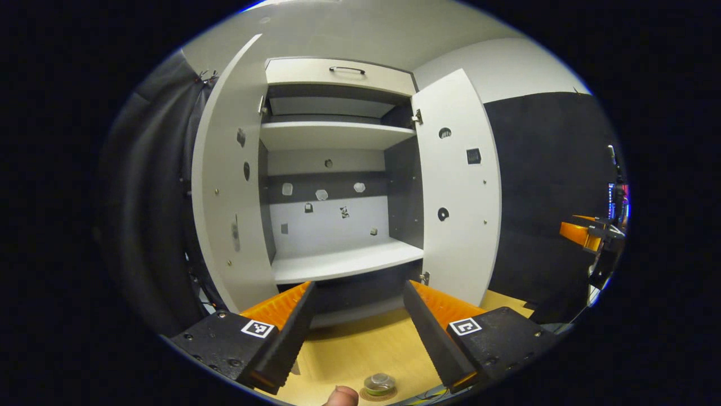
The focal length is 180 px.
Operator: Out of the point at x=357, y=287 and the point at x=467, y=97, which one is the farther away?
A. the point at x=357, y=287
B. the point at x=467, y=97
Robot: A.
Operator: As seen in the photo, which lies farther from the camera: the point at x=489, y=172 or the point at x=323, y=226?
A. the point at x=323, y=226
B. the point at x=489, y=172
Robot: A.
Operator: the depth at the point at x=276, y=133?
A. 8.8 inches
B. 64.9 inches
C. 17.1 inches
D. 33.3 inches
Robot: C.
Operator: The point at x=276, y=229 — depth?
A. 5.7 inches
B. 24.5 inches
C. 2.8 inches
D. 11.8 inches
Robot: B.
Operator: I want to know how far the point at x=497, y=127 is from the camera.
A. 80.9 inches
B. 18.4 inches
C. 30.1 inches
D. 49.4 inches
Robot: C.
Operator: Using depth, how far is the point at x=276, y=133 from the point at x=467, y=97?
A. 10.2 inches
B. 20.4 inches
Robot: B.
